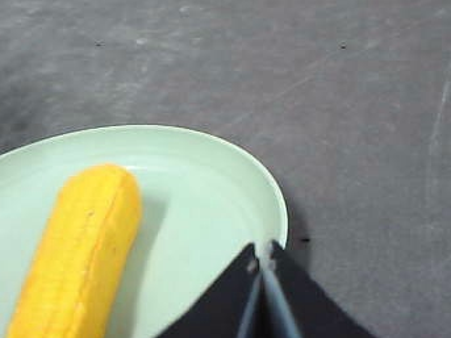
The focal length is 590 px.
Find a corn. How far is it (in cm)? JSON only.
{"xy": [58, 325], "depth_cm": 23.1}
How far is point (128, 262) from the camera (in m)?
0.30
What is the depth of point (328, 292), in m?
0.28
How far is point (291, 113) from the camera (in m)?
0.42
